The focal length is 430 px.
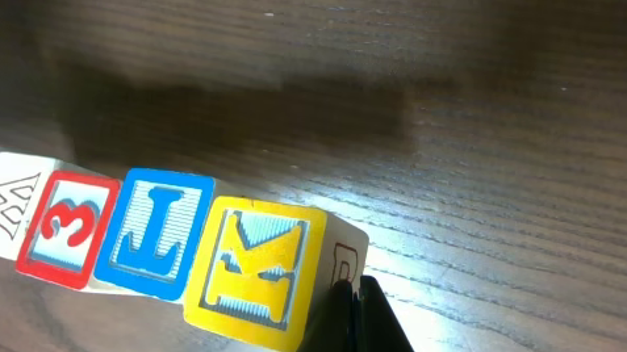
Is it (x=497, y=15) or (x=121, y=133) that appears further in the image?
(x=121, y=133)

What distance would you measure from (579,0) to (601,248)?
0.08m

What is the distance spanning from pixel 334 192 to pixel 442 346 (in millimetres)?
72

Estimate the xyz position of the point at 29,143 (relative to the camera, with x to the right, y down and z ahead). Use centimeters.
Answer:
(-12.8, -1.5, 20.1)

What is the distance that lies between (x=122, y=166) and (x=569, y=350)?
0.19 m

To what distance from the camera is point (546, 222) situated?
142mm

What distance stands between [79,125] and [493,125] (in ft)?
0.56

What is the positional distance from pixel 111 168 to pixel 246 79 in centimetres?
7.5

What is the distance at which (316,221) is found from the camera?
0.09m

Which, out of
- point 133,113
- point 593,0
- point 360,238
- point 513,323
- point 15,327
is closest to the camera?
point 360,238

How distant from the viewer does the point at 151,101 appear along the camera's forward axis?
178mm

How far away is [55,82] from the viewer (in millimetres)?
190

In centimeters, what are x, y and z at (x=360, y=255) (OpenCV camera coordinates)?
(1.2, 1.9, 10.3)

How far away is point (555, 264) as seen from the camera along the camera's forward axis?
14.3cm

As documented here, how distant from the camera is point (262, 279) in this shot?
0.09 m

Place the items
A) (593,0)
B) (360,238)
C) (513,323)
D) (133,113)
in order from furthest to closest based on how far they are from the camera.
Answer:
1. (133,113)
2. (513,323)
3. (593,0)
4. (360,238)

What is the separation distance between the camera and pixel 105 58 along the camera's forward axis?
0.590 feet

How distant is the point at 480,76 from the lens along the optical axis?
0.14m

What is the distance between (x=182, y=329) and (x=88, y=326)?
0.170ft

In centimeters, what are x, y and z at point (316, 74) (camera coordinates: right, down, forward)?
(0.1, -3.7, 15.5)

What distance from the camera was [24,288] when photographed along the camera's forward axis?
22.2 centimetres

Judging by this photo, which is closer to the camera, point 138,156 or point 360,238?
point 360,238

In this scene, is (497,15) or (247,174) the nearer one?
(497,15)
